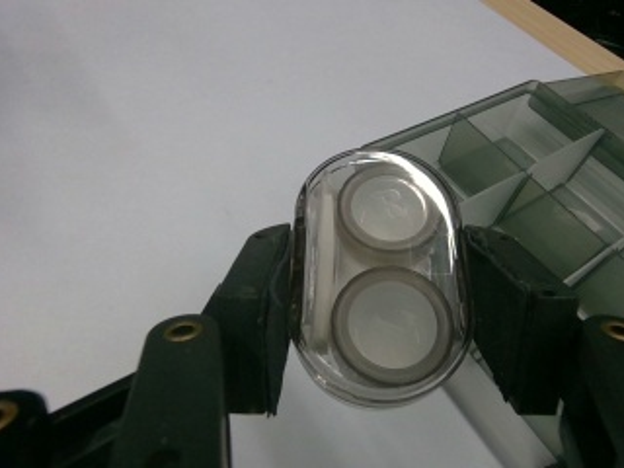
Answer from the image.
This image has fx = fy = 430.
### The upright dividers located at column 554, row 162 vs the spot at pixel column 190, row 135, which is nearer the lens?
The upright dividers located at column 554, row 162

